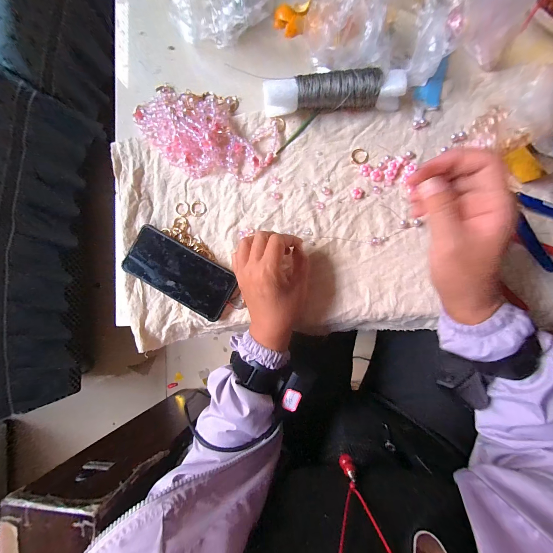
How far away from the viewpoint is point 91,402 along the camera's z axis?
2.796 feet

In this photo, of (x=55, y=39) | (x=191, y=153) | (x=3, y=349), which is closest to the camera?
(x=191, y=153)

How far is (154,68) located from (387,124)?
1.249ft

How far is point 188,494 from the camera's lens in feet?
0.699

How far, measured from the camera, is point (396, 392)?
387 millimetres

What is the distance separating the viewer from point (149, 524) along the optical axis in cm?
19.2

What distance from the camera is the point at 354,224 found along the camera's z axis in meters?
0.333

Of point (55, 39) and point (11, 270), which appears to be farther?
point (55, 39)

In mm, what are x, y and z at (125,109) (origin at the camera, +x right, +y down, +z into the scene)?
(-243, -268, 389)

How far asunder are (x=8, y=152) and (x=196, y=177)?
62.7 centimetres

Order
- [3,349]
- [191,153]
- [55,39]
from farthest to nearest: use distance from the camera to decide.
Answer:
[55,39] > [3,349] > [191,153]

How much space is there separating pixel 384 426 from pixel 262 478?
189 millimetres

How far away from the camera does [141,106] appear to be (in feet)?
1.217

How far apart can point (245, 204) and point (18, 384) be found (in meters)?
0.787

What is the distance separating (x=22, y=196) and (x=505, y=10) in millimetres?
1003

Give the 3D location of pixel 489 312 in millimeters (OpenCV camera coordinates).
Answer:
(185, 31, 210)

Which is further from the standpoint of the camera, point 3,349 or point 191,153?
point 3,349

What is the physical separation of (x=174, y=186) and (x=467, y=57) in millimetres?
439

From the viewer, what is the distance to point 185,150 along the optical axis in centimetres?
34.7

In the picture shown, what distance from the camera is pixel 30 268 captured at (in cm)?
66.4

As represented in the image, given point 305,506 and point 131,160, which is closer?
point 305,506

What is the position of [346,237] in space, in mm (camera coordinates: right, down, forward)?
(95, -53, 329)

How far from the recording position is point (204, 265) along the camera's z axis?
0.339 m
